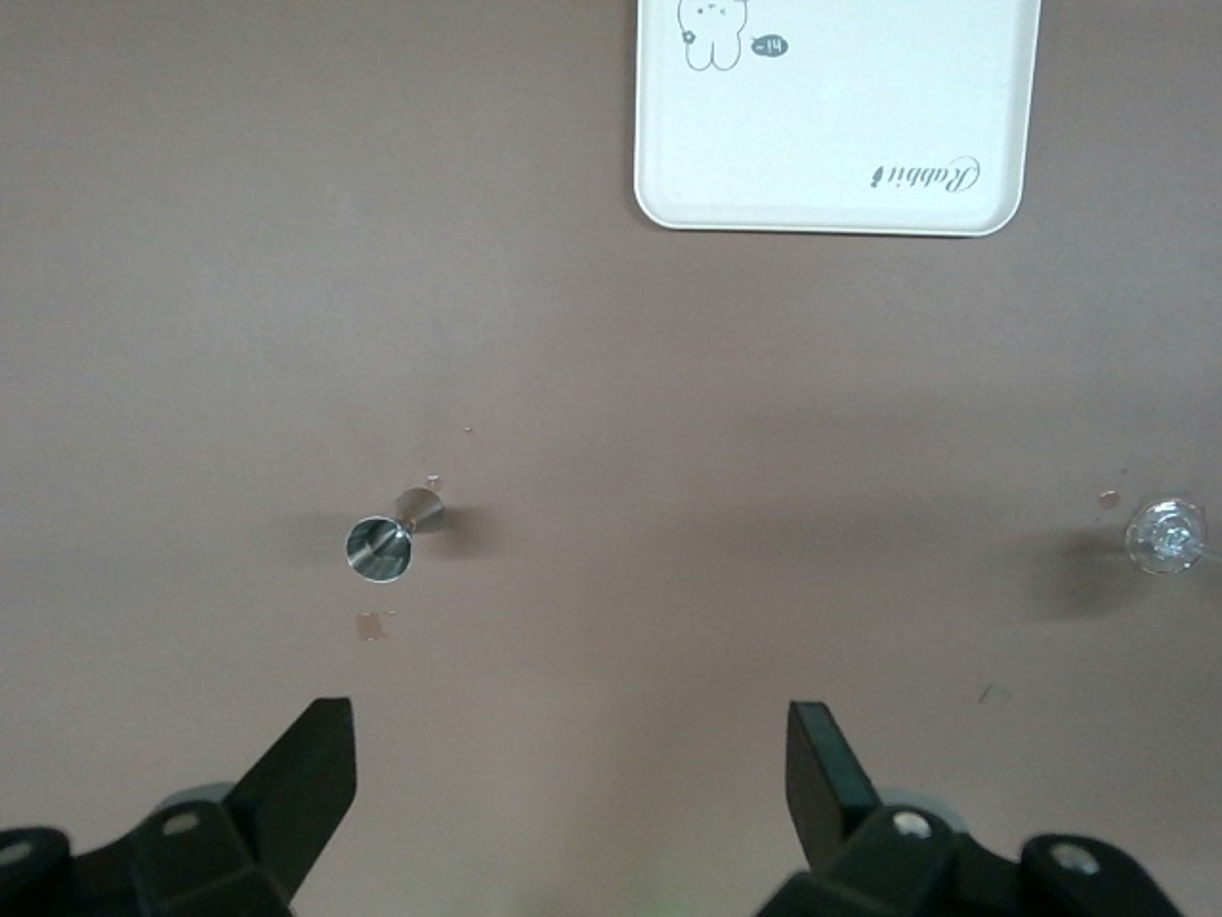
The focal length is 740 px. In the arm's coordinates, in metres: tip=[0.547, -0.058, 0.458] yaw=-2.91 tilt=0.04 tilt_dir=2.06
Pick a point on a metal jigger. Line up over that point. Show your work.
Metal jigger: pixel (379, 539)
Where the gripper would land: (600, 473)
Gap right in the image ≈ -0.157 m
Gap up in the image ≈ -0.032 m
Image right, in the arm's axes = (cos(yaw), sin(yaw)) = (cos(-2.91), sin(-2.91)) = (-0.973, -0.230)
Image up, in the arm's axes = (-sin(yaw), cos(yaw)) = (0.230, -0.973)
Move = gap right × image right + gap up × image up = -0.157 × (-0.973, -0.230) + (-0.032) × (0.230, -0.973) = (0.145, 0.067) m
Target = tip + move = (0.547, -0.058) + (0.145, 0.067) = (0.692, 0.009) m
Distance to move = √(0.145² + 0.067²) = 0.160 m
Lined up to begin with (within 0.02 m)? 0.160 ≥ 0.02, so no
